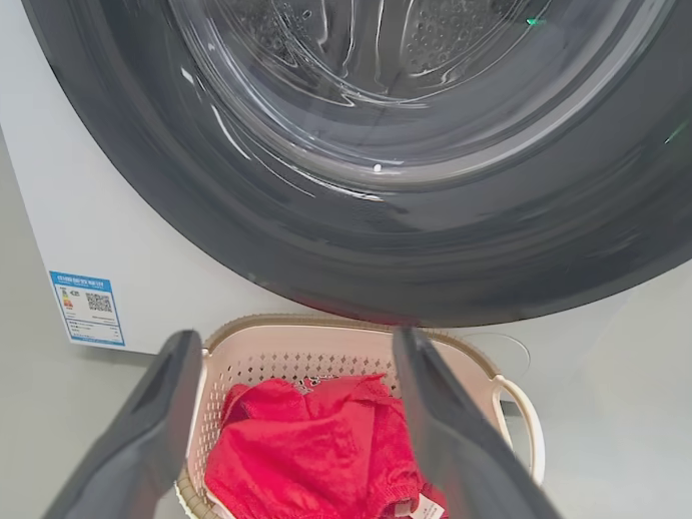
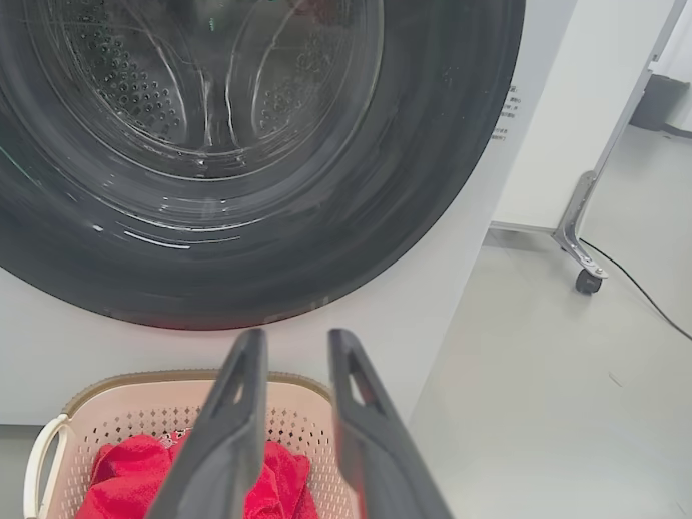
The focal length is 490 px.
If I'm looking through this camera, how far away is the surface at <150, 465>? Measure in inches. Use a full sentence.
The estimated depth of the surface at <150, 465> from the camera is 16.5 inches.
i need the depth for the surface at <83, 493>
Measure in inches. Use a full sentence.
From the viewpoint of this photo, the surface at <83, 493> is 15.8 inches away.
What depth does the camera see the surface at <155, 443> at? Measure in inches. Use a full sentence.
The surface at <155, 443> appears at a camera distance of 17.2 inches.
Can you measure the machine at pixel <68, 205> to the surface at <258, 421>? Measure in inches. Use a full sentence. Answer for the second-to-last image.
The distance separating the machine at pixel <68, 205> and the surface at <258, 421> is roughly 9.6 inches.
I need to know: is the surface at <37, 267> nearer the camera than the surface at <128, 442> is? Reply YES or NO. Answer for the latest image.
YES
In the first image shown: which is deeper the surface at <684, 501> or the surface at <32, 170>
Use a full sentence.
Measured from the camera, the farther of the surface at <684, 501> and the surface at <32, 170> is the surface at <684, 501>.
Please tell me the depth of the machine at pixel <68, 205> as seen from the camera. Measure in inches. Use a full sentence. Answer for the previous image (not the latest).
The camera is separated from the machine at pixel <68, 205> by 15.6 inches.
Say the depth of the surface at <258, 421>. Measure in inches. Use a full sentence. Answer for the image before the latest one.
The camera sees the surface at <258, 421> at a depth of 15.7 inches.
